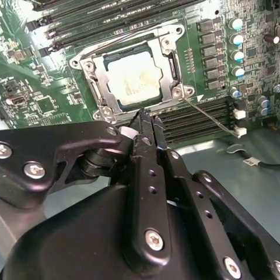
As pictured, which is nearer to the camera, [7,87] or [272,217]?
[272,217]

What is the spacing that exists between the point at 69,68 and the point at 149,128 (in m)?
0.113

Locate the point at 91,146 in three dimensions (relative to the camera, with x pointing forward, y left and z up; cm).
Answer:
(9.7, 2.0, -0.3)

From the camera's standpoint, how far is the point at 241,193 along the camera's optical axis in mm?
197

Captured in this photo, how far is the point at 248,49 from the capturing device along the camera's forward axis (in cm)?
20.3

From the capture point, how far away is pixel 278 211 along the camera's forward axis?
17.6cm

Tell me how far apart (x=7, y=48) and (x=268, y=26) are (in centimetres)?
22.2

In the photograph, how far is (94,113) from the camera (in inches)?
9.14

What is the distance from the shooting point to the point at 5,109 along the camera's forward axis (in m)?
0.227

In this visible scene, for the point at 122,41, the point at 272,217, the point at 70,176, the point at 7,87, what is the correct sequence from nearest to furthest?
the point at 70,176 < the point at 272,217 < the point at 122,41 < the point at 7,87

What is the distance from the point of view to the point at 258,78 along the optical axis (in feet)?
0.716

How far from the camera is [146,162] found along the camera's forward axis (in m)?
0.098

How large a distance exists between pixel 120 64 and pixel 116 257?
0.170m

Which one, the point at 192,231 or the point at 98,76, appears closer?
the point at 192,231

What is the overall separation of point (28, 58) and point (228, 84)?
0.186 metres

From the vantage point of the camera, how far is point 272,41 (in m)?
0.193

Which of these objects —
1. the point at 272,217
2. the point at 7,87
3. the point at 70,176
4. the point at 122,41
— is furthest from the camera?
the point at 7,87

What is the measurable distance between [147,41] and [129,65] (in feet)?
0.080

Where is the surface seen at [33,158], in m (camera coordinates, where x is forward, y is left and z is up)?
(0.071, 0.033, -0.006)

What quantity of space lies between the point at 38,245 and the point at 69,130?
0.050m

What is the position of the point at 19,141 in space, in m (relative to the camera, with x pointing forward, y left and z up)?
(0.074, 0.039, -0.001)

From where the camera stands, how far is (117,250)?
0.062 meters
